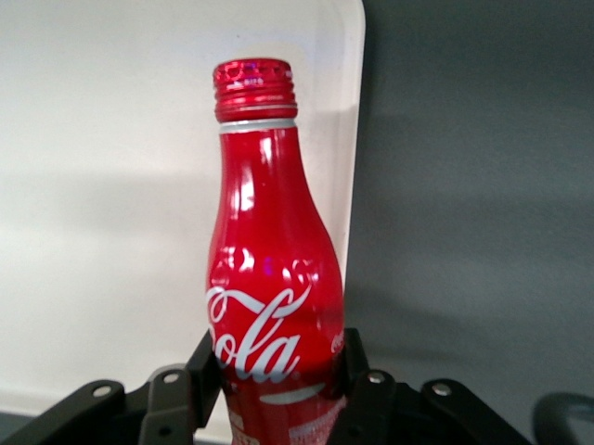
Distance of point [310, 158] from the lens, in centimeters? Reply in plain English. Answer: It's about 19.5cm away.
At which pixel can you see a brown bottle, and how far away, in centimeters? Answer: I'd need a view that shows the brown bottle, and this one doesn't.
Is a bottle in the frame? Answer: yes
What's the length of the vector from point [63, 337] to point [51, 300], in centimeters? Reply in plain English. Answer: Best guess: 2.5cm.
